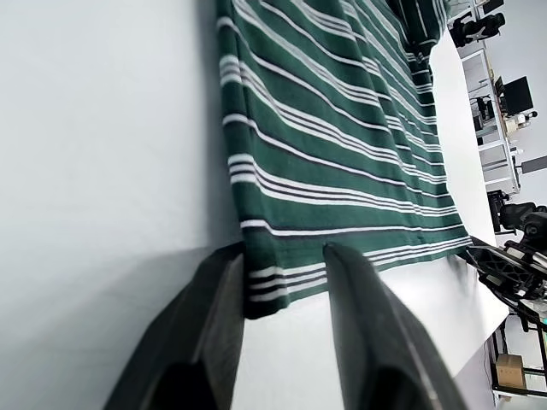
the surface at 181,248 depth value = 8.9 centimeters.
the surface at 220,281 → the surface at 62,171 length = 5.2 centimeters.
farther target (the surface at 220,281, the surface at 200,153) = The surface at 200,153.
